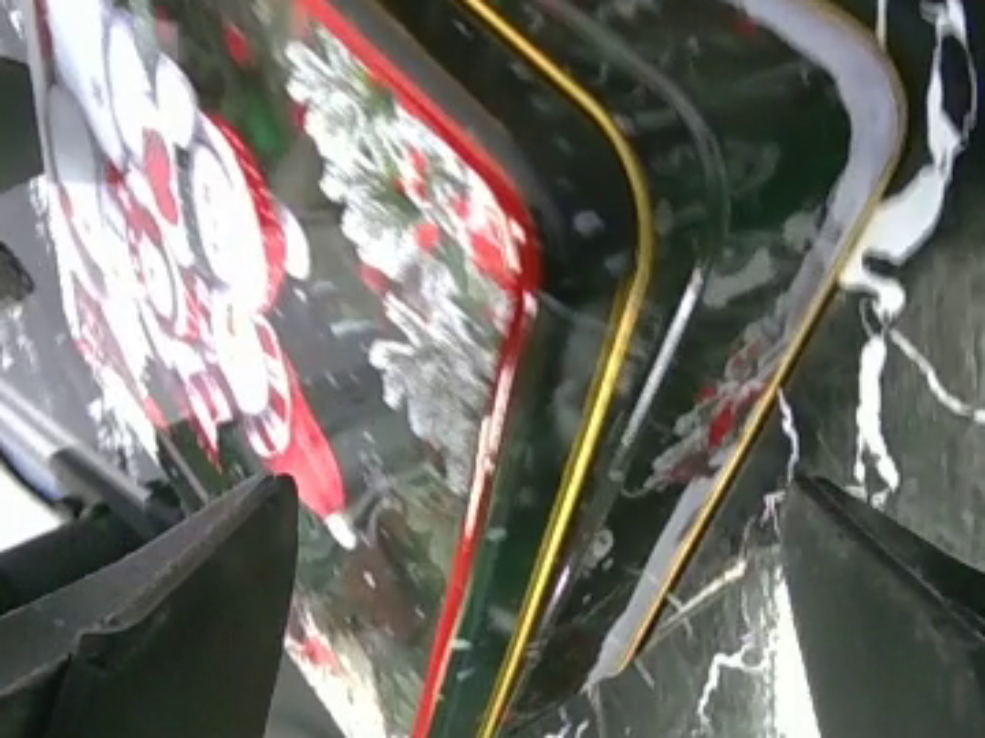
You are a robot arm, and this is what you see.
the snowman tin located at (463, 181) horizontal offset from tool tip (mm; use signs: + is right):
-8
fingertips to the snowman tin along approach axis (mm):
11
